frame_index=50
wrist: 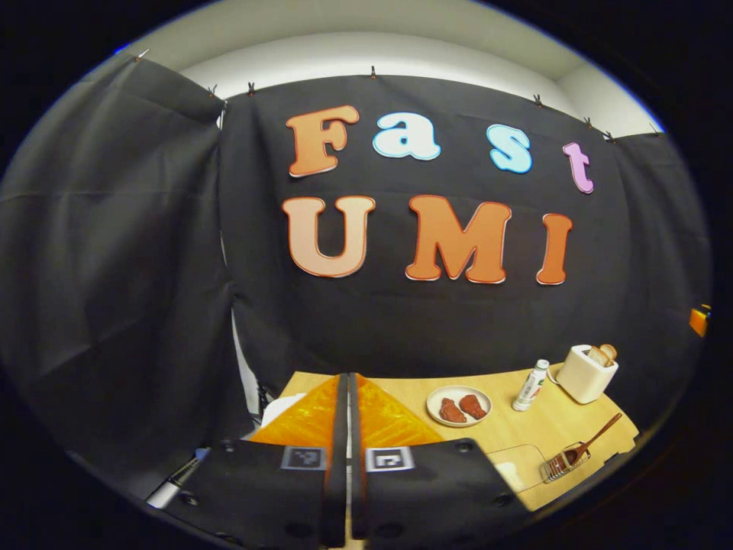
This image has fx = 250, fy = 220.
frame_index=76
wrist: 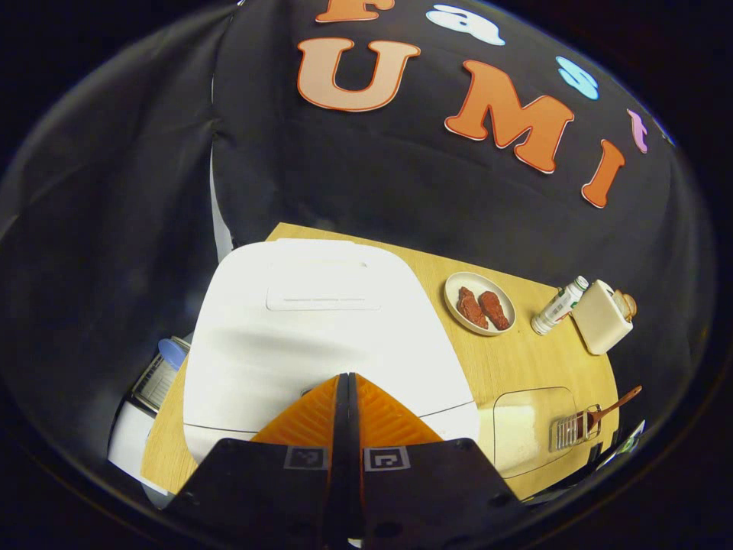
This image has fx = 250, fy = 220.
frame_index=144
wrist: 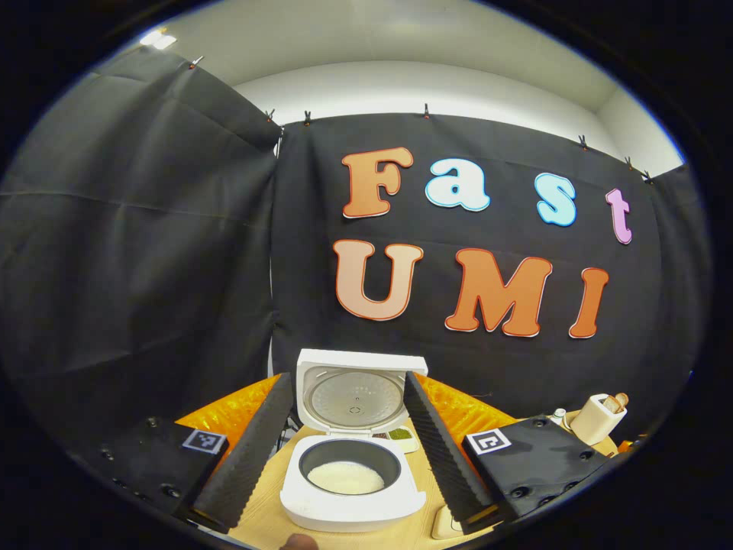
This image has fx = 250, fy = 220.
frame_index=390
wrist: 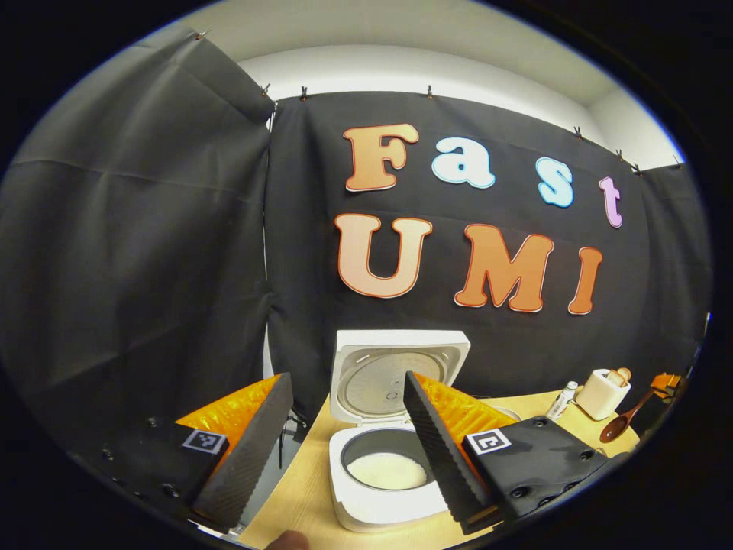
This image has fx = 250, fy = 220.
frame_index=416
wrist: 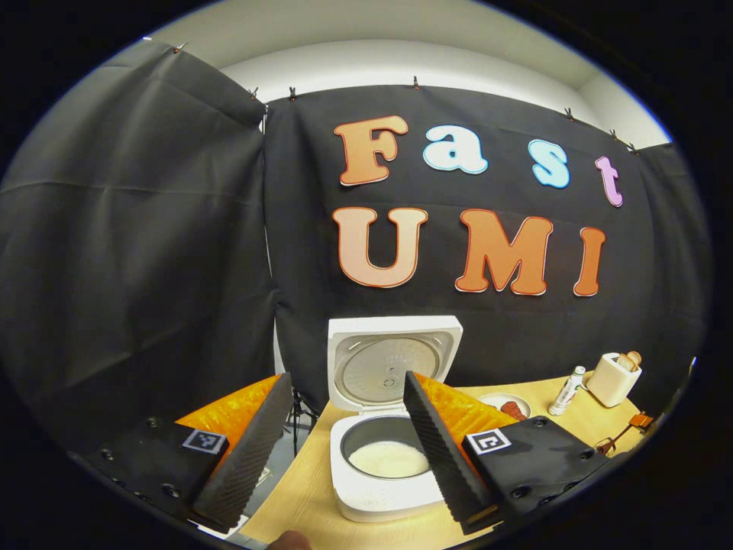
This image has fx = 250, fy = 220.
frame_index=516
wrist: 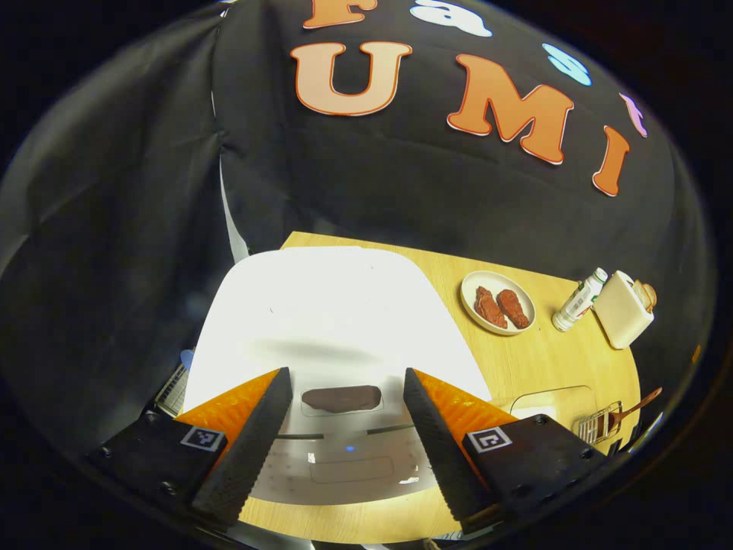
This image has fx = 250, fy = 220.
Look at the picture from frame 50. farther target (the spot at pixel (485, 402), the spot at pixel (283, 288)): the spot at pixel (283, 288)
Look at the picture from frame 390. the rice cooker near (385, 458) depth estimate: 41 cm
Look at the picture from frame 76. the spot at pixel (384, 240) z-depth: 77 cm
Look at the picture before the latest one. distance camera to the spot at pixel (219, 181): 60 cm
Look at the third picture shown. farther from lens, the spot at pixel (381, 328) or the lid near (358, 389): the spot at pixel (381, 328)
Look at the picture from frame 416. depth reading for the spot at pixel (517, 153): 64 cm
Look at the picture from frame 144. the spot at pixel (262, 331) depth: 91 cm
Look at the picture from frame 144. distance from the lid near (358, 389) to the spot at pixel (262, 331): 66 cm
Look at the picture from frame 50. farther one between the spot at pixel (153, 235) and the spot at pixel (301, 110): the spot at pixel (301, 110)
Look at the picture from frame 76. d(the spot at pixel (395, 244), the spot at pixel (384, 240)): 4 cm
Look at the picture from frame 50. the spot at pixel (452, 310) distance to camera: 79 cm
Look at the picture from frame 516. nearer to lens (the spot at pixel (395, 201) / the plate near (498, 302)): the plate near (498, 302)
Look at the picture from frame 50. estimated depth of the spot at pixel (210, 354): 75 cm
